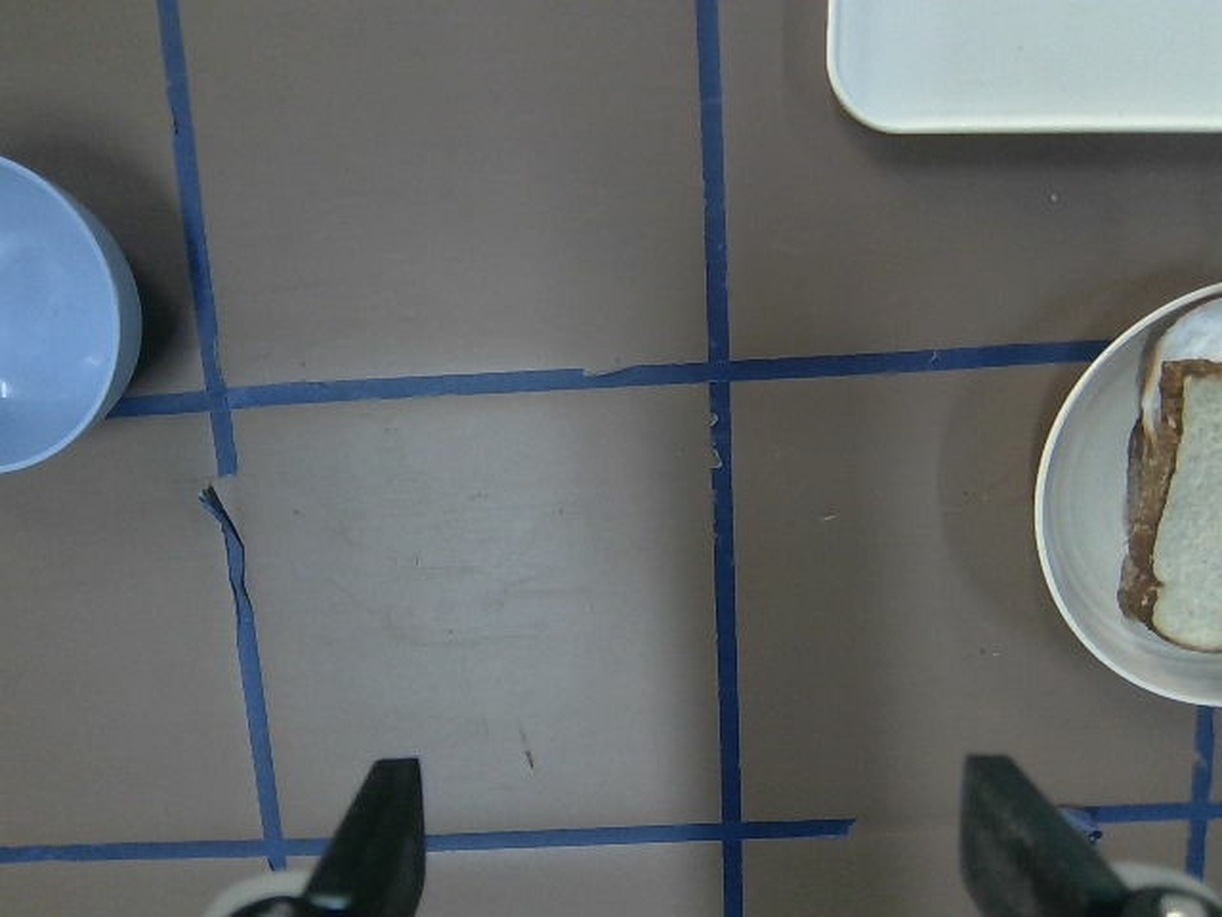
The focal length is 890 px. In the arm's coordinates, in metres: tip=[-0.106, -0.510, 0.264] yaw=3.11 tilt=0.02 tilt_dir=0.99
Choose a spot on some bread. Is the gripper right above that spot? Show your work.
Bread: pixel (1173, 564)
Spot straight below the gripper: (652, 505)
Error right in the image ≈ 0.238 m
Error up in the image ≈ -0.026 m
Image right, in the arm's axes = (cos(yaw), sin(yaw)) = (cos(3.11), sin(3.11)) = (-1.000, 0.032)
Image up, in the arm's axes = (-sin(yaw), cos(yaw)) = (-0.032, -1.000)
Move = error right · image right + error up · image up = 0.238 · (-1.000, 0.032) + (-0.026) · (-0.032, -1.000) = (-0.237, 0.034) m
Goal = tip + move = (-0.106, -0.510) + (-0.237, 0.034) = (-0.343, -0.476) m
Distance to move = √((-0.237)² + 0.034²) = 0.239 m
Lined up (within 0.02 m)? 0.239 ≥ 0.02, so no
